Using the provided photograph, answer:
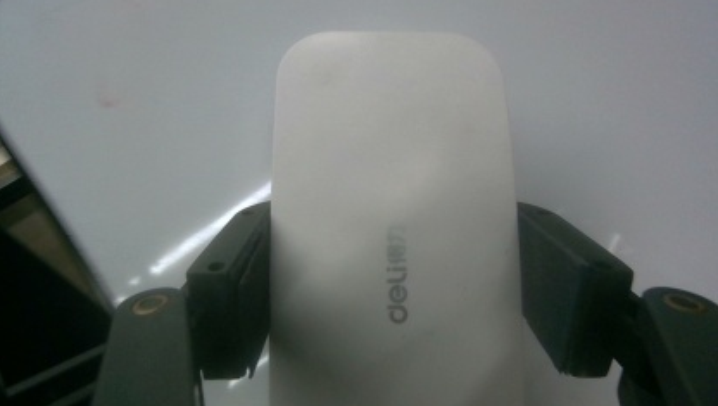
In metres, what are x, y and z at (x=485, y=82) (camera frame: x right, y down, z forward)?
(0.033, -0.032, 0.098)

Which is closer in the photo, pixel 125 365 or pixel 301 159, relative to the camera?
pixel 125 365

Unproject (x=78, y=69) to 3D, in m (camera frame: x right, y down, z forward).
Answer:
(-0.089, -0.042, 0.117)

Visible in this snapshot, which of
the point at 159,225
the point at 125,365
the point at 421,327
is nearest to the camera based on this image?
the point at 125,365

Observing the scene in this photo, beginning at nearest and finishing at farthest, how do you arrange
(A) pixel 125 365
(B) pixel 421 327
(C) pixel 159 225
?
(A) pixel 125 365 < (B) pixel 421 327 < (C) pixel 159 225

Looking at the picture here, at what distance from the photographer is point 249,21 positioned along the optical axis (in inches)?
4.98

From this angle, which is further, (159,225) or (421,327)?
(159,225)

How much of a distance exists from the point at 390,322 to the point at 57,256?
151.9 centimetres

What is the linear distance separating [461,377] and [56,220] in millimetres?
123

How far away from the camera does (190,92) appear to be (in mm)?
119

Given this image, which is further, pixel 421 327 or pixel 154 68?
pixel 154 68

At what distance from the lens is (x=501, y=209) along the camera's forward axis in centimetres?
9.4

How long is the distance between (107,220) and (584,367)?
0.421ft

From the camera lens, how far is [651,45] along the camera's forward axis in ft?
0.478

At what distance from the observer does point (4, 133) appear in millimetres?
114

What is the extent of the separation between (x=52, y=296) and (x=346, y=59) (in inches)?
47.95

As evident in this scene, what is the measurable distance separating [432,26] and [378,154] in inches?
2.88

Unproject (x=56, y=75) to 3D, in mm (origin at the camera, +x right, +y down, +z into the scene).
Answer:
(-96, -40, 117)

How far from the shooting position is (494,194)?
0.094 metres

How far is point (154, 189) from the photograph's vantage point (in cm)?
11.4

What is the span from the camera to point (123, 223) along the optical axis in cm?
11.2

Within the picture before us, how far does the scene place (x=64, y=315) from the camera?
3.282 feet

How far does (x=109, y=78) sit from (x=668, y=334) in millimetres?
153
